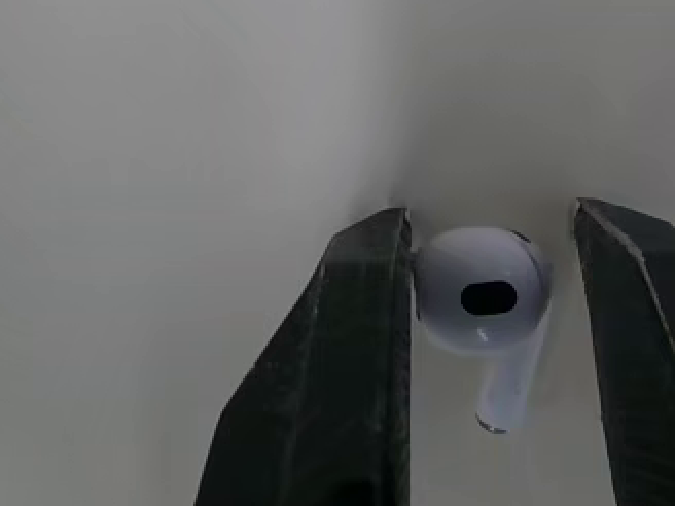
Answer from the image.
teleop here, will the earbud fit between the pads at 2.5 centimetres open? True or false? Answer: True.
